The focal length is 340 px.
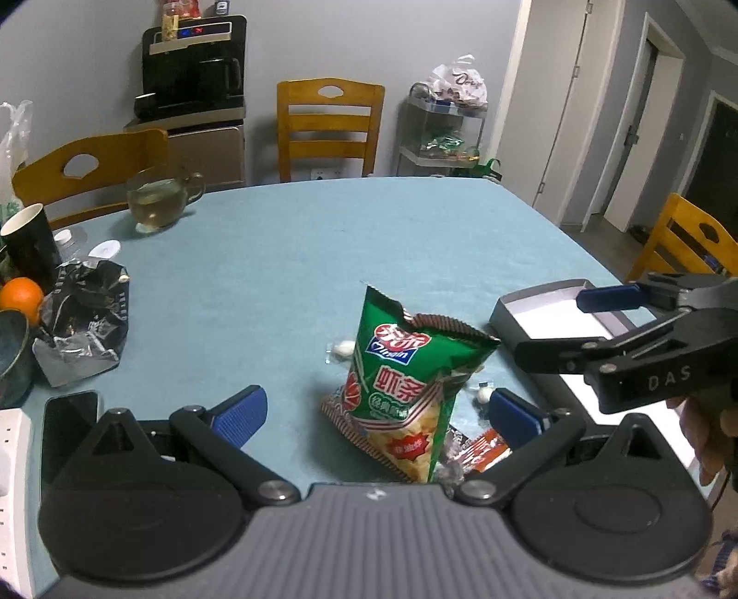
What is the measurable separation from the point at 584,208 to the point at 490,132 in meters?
1.467

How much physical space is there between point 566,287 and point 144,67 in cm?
155.9

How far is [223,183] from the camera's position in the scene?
3.492 feet

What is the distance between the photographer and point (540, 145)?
2378 mm

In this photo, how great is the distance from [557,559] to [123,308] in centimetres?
44.0

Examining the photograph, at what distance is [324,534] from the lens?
1.82 inches

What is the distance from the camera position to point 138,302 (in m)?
0.363

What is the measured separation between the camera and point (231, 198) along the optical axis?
0.588 m

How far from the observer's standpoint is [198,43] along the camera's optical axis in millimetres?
852

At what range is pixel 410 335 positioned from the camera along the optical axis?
23.7 centimetres

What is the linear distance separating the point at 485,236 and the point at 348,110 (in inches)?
43.31

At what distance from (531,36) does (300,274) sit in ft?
9.471

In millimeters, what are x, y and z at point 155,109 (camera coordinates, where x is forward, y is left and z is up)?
(882, 776, 688)

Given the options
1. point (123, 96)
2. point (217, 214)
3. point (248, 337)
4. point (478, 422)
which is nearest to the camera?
point (478, 422)

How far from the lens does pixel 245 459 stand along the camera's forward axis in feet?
0.224

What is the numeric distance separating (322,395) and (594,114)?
273.8 centimetres

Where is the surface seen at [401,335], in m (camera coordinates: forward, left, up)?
(0.239, -0.020, -0.023)

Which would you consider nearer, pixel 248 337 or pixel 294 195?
pixel 248 337

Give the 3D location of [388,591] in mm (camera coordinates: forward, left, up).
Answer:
(34, -2, -40)

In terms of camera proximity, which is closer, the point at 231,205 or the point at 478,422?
the point at 478,422

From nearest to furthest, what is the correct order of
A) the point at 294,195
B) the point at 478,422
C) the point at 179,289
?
the point at 478,422 → the point at 179,289 → the point at 294,195

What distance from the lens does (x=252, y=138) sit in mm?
1346

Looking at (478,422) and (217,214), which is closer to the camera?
(478,422)
